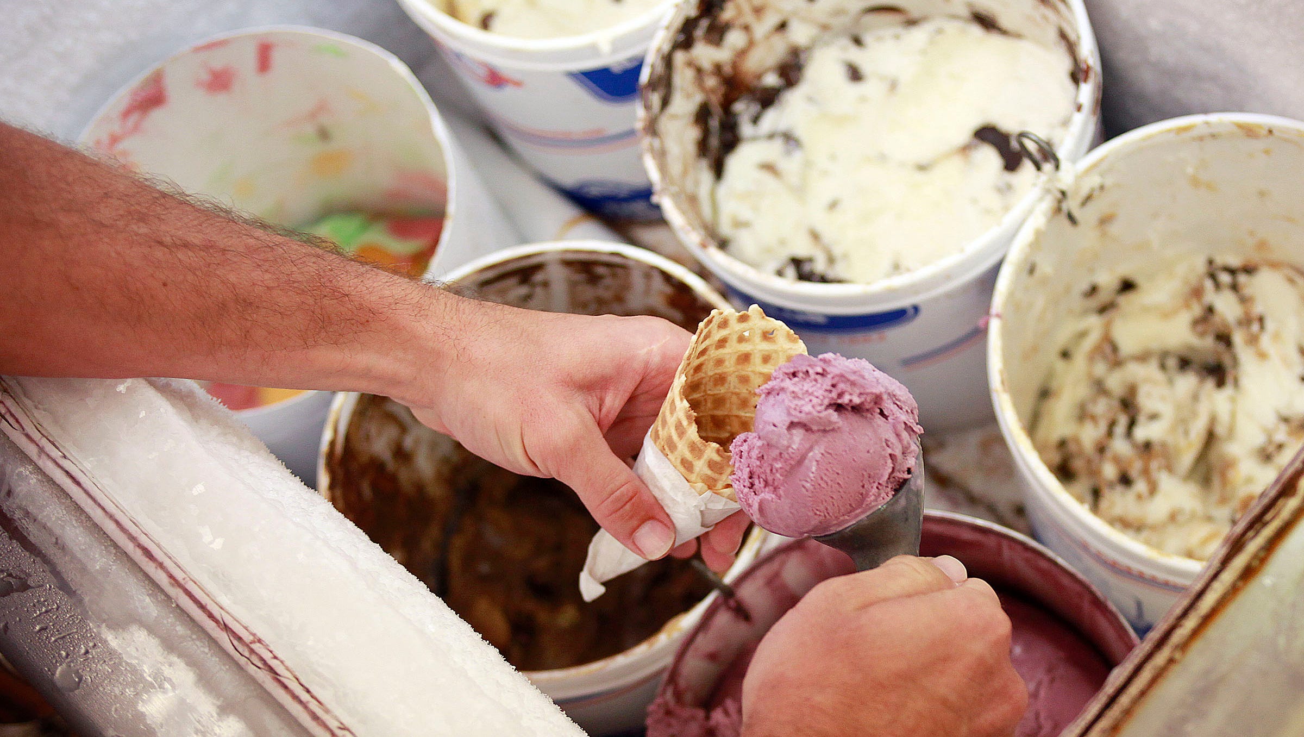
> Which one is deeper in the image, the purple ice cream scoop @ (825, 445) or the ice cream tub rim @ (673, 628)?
ice cream tub rim
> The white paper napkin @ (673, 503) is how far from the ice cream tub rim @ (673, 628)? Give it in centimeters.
13.5
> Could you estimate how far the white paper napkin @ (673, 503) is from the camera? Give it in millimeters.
477
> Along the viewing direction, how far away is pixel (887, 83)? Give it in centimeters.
74.7
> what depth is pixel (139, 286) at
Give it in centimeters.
46.1
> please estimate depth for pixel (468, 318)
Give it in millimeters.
522
